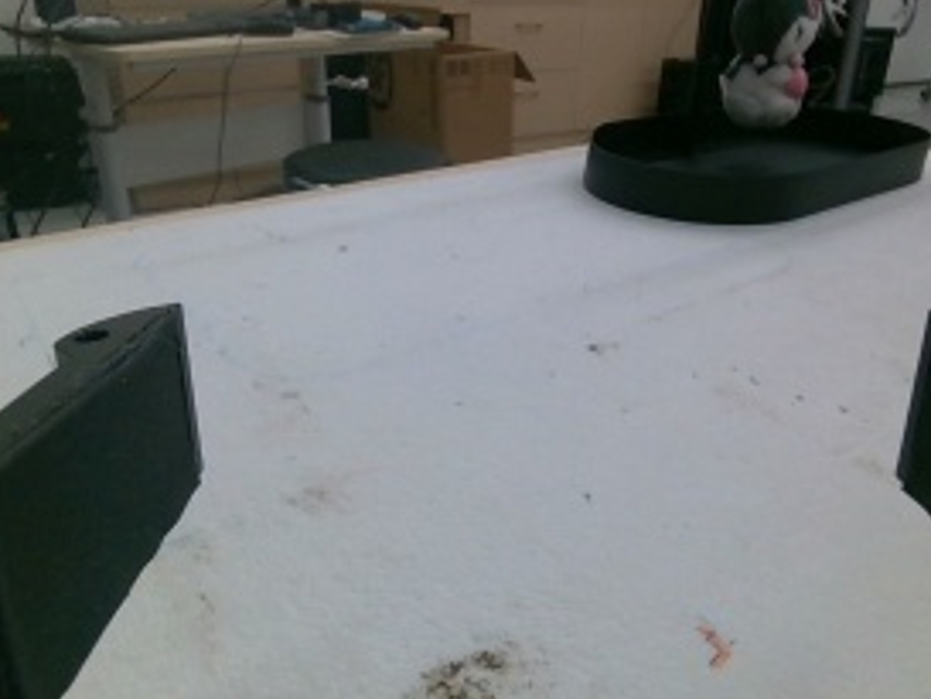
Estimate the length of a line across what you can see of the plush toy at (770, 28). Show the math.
True span ≈ 5.4 cm
Edges: (734, 22), (812, 36)
Apparent span = √((812 - 734)² + (36 - 22)²) = 79 px
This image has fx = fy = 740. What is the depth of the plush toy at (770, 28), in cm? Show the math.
Distance = focal length × true span / apparent span = 740 × 5.4 / 79 = 50.6 cm
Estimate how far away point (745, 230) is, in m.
0.423
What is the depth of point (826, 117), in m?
0.631
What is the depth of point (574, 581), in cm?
18.0
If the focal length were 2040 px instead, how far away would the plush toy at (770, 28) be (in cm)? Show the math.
Distance = focal length × true span / apparent span = 2040 × 5.4 / 79 = 139.4 cm
